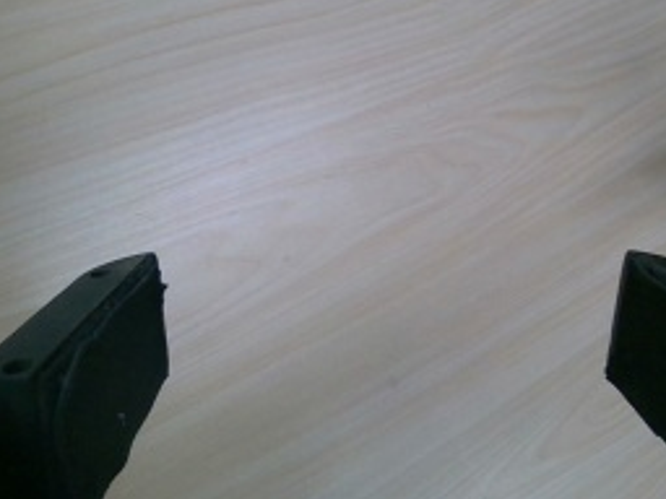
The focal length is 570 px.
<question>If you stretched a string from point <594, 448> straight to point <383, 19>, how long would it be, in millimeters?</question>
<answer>About 282 millimeters</answer>
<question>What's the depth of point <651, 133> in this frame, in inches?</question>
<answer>About 15.3 inches</answer>
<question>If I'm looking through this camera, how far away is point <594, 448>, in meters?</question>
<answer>About 0.329 meters</answer>
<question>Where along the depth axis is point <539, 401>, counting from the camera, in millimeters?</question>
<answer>About 323 millimeters</answer>
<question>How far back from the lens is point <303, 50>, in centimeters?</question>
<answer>About 31.5 centimeters</answer>
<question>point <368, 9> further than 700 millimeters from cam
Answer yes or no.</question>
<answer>No</answer>
